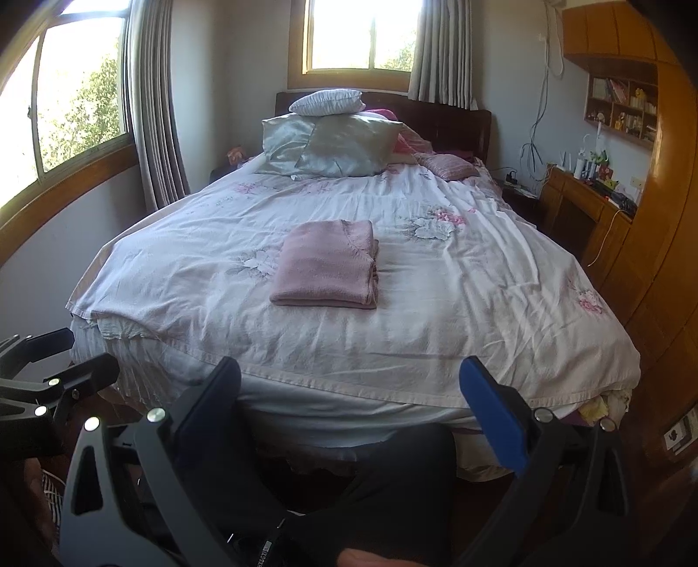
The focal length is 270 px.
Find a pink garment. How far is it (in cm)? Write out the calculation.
Pixel: (328, 258)
Endpoints: (278, 260), (375, 264)
Size in pixels = sqrt((375 - 278)**2 + (264 - 260)**2) = 97 px
True size ~ 21.3 cm
Depth = focal length * true size / size in pixels = 270 * 21.3 / 97 = 59.3 cm
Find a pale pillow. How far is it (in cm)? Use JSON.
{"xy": [330, 101], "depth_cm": 112.4}
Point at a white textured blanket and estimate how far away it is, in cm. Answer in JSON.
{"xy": [471, 280], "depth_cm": 60.0}
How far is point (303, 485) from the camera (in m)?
0.710
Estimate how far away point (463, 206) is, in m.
0.985
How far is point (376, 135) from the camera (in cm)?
120.3
